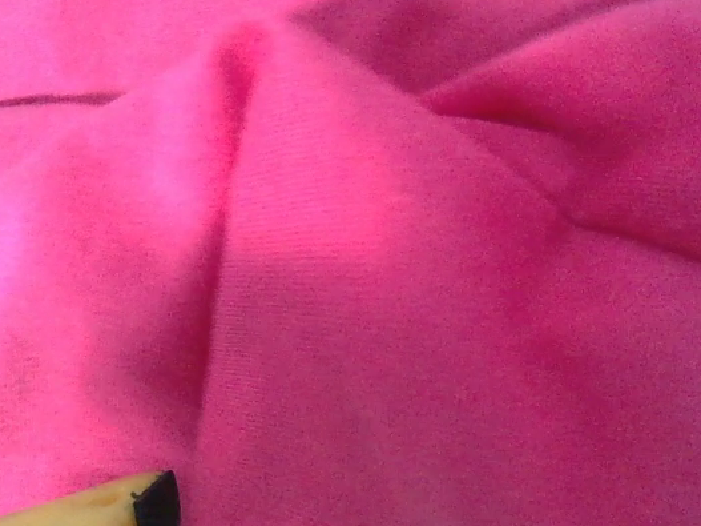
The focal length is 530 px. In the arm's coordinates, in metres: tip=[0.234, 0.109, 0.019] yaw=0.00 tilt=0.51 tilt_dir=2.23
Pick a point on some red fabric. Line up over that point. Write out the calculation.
Red fabric: pixel (389, 264)
Spot straight below the gripper: (335, 497)
Offset right in the image ≈ 0.011 m
Offset up in the image ≈ 0.041 m
Image right, in the arm's axes = (cos(yaw), sin(yaw)) = (cos(0.00), sin(0.00)) = (1.000, 0.000)
Image up, in the arm's axes = (-sin(yaw), cos(yaw)) = (0.000, 1.000)
Move = offset right × image right + offset up × image up = 0.011 × (1.000, 0.000) + 0.041 × (0.000, 1.000) = (0.011, 0.041) m
New position = tip + move = (0.234, 0.109) + (0.011, 0.041) = (0.245, 0.150) m
Distance to move = √(0.011² + 0.041²) = 0.042 m
Lined up before moving (within 0.02 m)? 0.042 ≥ 0.02, so no
